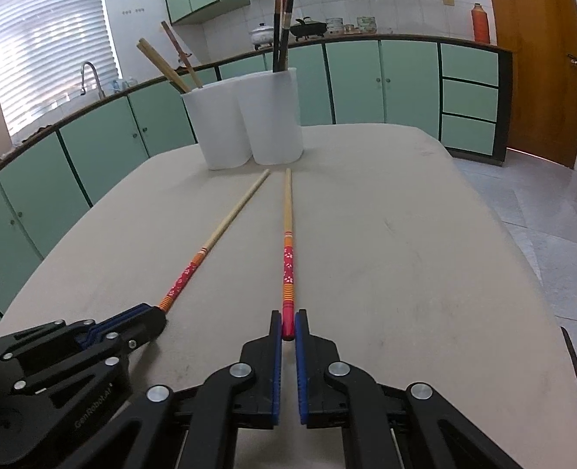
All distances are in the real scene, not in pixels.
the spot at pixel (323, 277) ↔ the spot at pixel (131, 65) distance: 2.509 m
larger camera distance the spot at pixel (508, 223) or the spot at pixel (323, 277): The spot at pixel (508, 223)
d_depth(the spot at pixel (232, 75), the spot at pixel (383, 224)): 1.661 m
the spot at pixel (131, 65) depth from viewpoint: 1.647 m
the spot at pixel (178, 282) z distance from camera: 0.184 m
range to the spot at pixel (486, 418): 0.076 m
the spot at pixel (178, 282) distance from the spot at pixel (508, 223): 1.284 m
